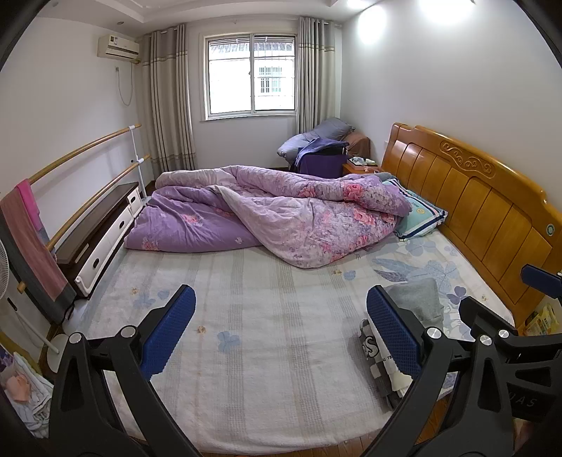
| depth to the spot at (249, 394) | 0.50 metres |
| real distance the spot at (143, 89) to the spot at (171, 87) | 0.48 metres |
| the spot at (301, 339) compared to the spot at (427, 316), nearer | the spot at (427, 316) |
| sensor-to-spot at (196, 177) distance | 1.44 metres |
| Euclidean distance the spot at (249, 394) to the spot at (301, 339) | 0.27 metres |
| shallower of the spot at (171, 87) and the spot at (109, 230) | the spot at (109, 230) |
